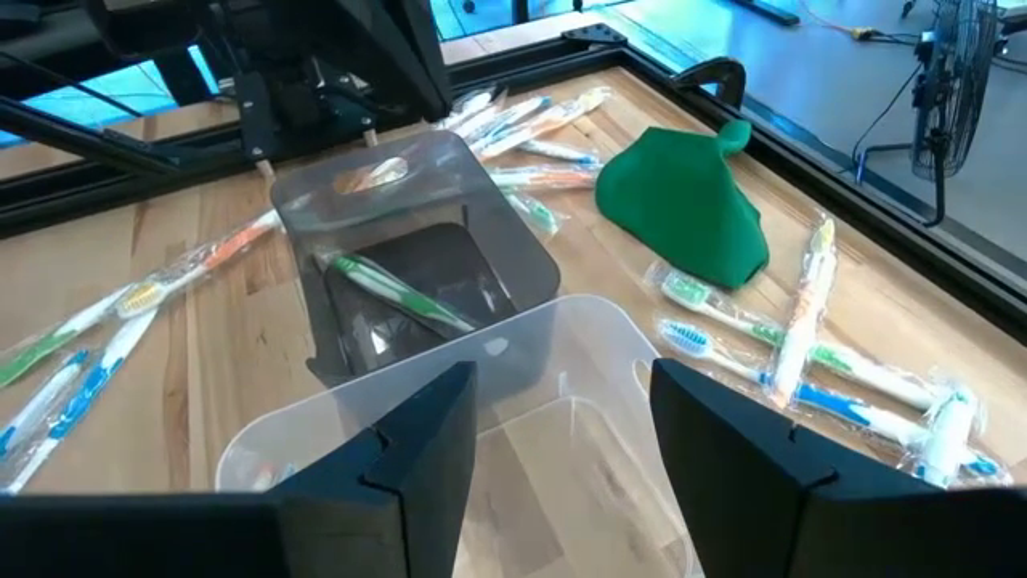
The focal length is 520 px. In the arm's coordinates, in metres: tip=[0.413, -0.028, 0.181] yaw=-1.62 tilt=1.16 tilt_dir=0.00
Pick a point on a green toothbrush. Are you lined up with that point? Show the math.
Green toothbrush: pixel (395, 289)
Where the gripper would land if lowered vertically: below the image
Error right in the image ~ -0.122 m
Error up in the image ~ 0.198 m
Image right, in the arm's axes = (cos(yaw), sin(yaw)) = (cos(-1.62), sin(-1.62)) = (-0.049, -0.999)
Image up, in the arm's axes = (-sin(yaw), cos(yaw)) = (0.999, -0.049)
Move = error right * image right + error up * image up = -0.122 * (-0.049, -0.999) + 0.198 * (0.999, -0.049) = (0.204, 0.112) m
Goal = tip + move = (0.413, -0.028) + (0.204, 0.112) = (0.617, 0.084) m
Length of the move = sqrt(0.204**2 + 0.112**2) = 0.233 m
Lined up (within 0.02 m)? 0.233 >= 0.02, so no
